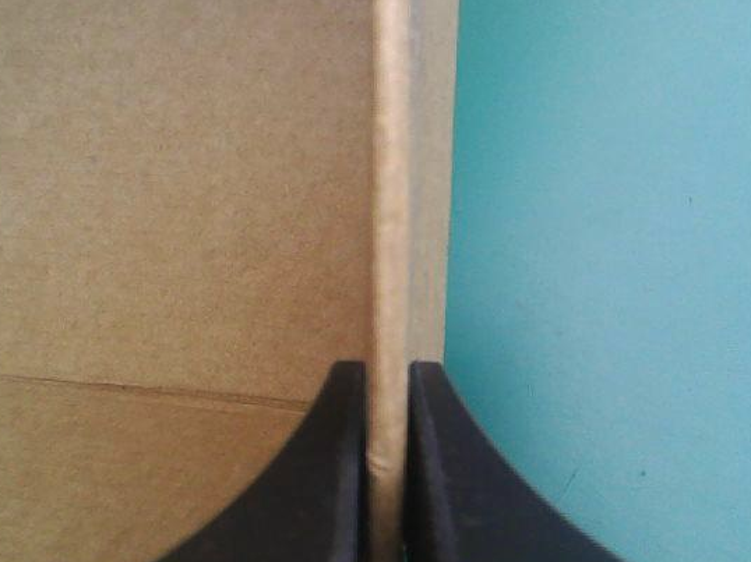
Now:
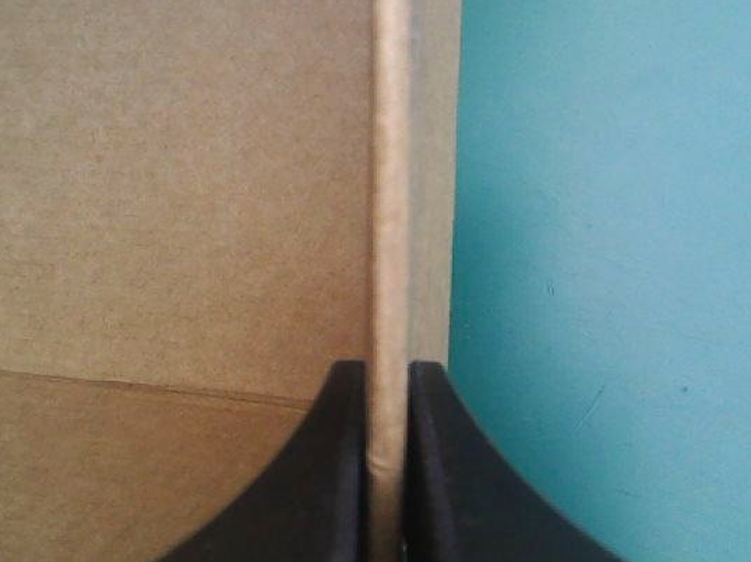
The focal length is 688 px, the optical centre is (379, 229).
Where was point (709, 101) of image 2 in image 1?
[652, 235]
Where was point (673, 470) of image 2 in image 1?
[635, 544]
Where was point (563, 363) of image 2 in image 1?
[541, 450]
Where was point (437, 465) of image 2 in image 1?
on the gripper
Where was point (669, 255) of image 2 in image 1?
[625, 359]
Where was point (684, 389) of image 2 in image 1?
[642, 473]
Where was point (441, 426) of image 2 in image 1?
on the gripper
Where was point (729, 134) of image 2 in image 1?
[668, 262]
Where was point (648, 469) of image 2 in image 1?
[614, 543]
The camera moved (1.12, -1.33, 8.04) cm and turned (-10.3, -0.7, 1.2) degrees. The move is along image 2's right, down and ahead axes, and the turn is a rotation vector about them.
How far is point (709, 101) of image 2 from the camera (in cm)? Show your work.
In image 1: (652, 235)
Lens distortion: small
Without the rotation = (652, 235) rotated by (10.3, 0.7, -1.2) degrees = (665, 104)
Parallax in x = 665 - 709 = -44 px
Pixels from centre = 665 - 379 = 286 px
Depth = (focal length * move right - pixels from centre * move ahead) / parallax = (688 * 1.12 - 286 * 8.04) / (-44) = (770.56 - 2299.44) / (-44) = -1528.88 / (-44) = 34.7 cm
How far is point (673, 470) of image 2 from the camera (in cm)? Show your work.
In image 1: (635, 544)
Lens distortion: small
Without the rotation = (635, 544) rotated by (10.3, 0.7, -1.2) degrees = (634, 400)
Parallax in y = 400 - 470 = -70 px
Pixels from centre = 400 - 229 = 171 px
Depth = (focal length * move down - pixels from centre * move ahead) / parallax = (688 * (-1.33) - 171 * 8.04) / (-70) = (-915.04 - 1374.84) / (-70) = -2289.88 / (-70) = 32.7 cm
